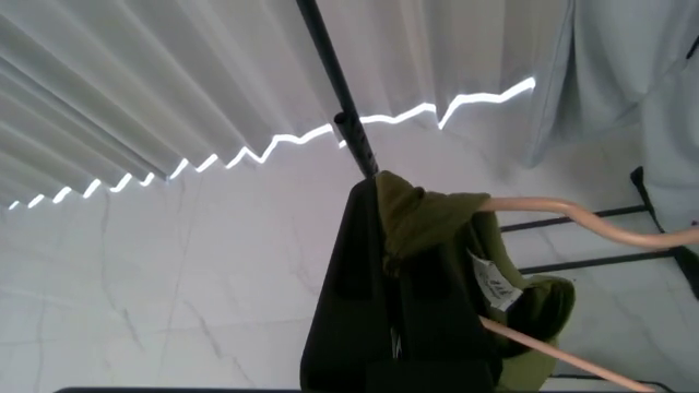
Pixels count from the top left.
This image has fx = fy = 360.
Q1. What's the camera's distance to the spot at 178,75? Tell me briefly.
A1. The spot at 178,75 sits about 119.9 centimeters away.

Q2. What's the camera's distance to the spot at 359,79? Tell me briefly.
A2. The spot at 359,79 sits about 130.8 centimeters away.

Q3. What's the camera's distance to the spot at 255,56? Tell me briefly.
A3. The spot at 255,56 sits about 116.9 centimeters away.

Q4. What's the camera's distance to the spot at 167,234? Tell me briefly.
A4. The spot at 167,234 sits about 151.7 centimeters away.

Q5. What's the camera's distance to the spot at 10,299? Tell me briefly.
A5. The spot at 10,299 sits about 159.0 centimeters away.

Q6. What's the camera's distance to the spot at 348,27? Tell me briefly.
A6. The spot at 348,27 sits about 111.8 centimeters away.

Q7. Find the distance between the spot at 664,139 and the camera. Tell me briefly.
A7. Around 59.0 centimeters.

